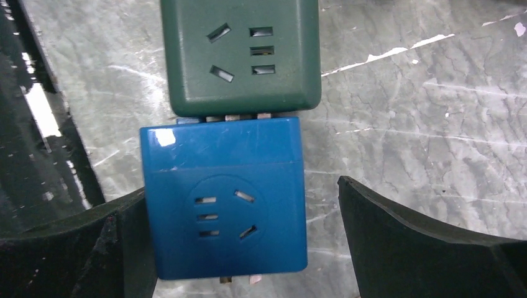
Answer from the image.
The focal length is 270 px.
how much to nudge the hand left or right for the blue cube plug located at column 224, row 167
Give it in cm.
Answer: left 1.0 cm
